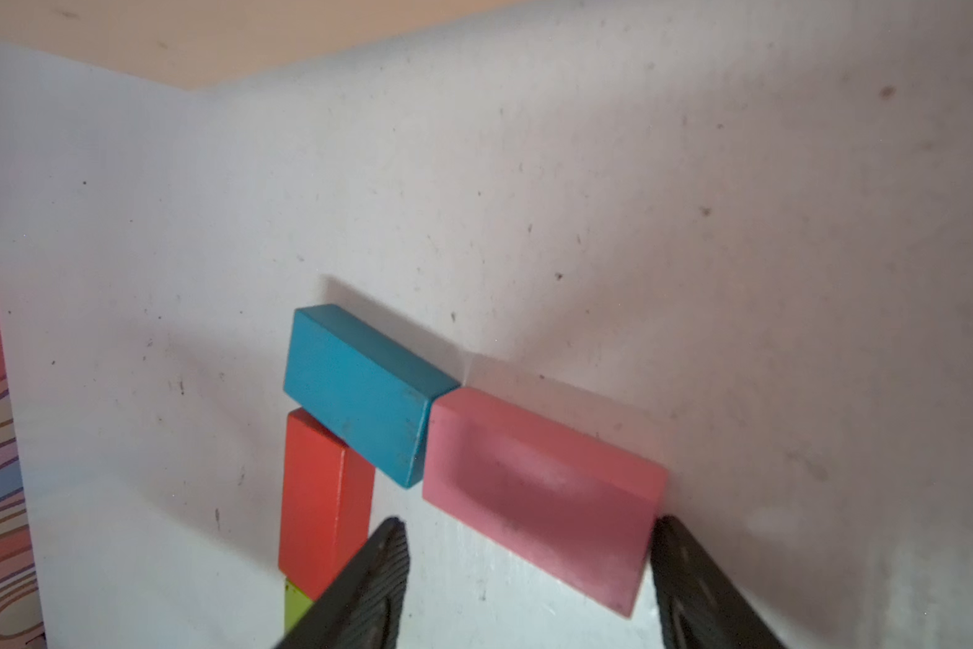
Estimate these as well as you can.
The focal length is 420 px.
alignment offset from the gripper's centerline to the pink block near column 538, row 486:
0 mm left and 5 mm up
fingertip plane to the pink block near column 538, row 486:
9 mm
